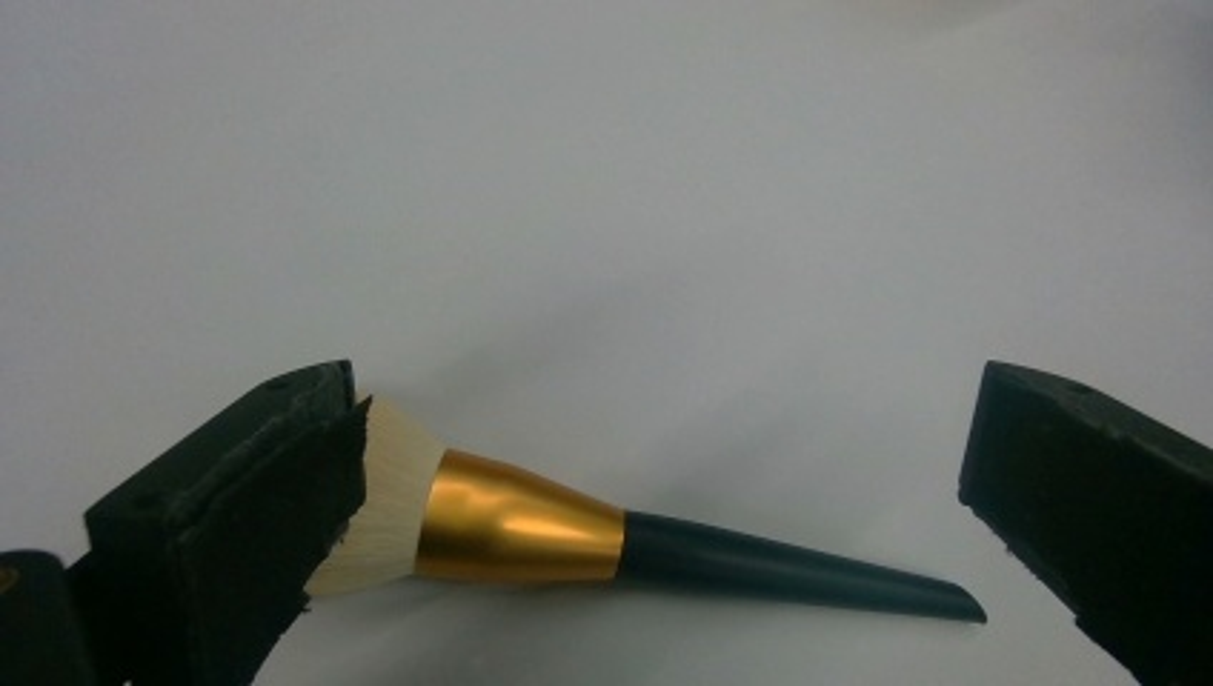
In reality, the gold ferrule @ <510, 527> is 2.5 centimeters wide.
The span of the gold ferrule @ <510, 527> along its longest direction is 4.8 centimeters.
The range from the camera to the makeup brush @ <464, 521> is 14.5 centimeters.
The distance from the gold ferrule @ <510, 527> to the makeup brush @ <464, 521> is 1.1 centimeters.
